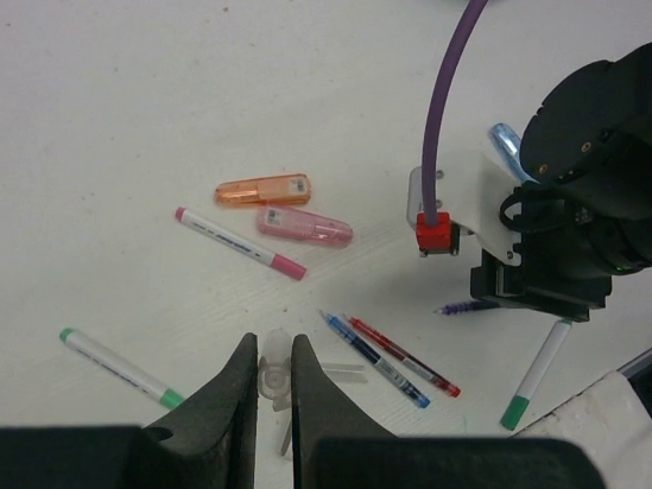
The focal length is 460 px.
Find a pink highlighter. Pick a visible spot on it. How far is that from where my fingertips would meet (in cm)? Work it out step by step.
Where the fingertips would meet: at (273, 364), depth ≈ 14.8 cm
Pink highlighter: at (283, 222), depth ≈ 40.4 cm
Ahead = object depth - fingertip depth = 40.4 - 14.8 = 25.6 cm
Right of the fingertips ≈ -0.6 cm
Down from the fingertips ≈ -8.2 cm
Straight-line distance = √(ahead² + right² + down²) = √(25.6² + (-0.6)² + (-8.2)²) = 26.9 cm
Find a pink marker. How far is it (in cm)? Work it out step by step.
Position in the image: (277, 261)
Opposite edges: (175, 213), (304, 274)
Span in pixels = √((304 - 175)² + (274 - 213)²) = 143 px
True span ≈ 12.2 cm
Depth = focal length · true span / span in pixels = 460 · 12.2 / 143 = 39.2 cm
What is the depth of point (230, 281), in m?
0.396
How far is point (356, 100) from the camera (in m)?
0.463
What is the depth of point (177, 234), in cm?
39.7
